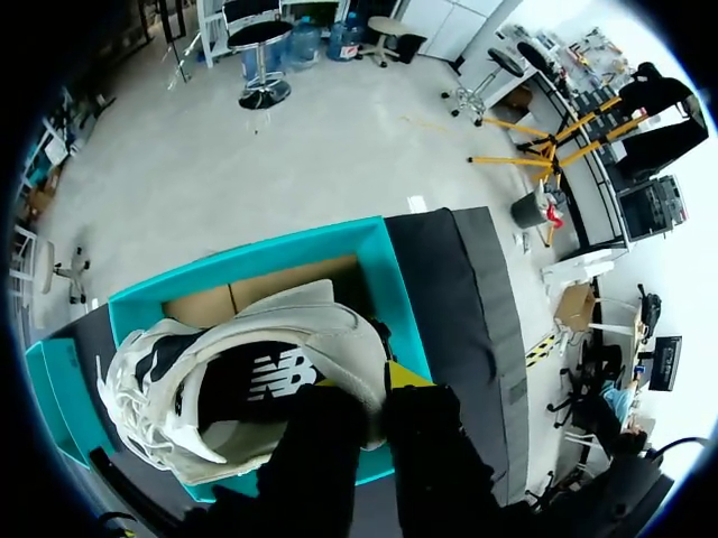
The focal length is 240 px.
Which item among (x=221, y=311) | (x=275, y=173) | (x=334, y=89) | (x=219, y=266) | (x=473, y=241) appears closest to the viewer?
(x=219, y=266)

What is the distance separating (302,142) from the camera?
1193 mm

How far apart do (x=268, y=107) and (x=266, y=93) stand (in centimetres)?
13.3

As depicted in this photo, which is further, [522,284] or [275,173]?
[522,284]

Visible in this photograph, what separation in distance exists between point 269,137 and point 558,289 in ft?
7.934

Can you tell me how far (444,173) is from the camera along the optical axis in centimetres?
142.2

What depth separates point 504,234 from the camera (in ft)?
4.891

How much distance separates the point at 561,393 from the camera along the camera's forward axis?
1.533 meters

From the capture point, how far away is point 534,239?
1593 millimetres

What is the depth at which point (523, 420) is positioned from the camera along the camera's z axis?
0.441 m

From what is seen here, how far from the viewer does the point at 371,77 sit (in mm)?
1413

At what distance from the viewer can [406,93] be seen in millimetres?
1469

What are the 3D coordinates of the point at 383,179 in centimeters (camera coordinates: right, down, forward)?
(3.6, -55.9, 129.3)

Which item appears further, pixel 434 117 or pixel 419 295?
pixel 434 117

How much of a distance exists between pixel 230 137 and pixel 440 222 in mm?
1444

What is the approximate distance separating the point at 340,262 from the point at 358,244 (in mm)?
55

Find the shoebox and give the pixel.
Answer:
(281,252)

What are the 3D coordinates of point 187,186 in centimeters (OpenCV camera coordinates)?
(-110.6, -52.4, 97.5)

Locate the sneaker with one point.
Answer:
(257, 381)
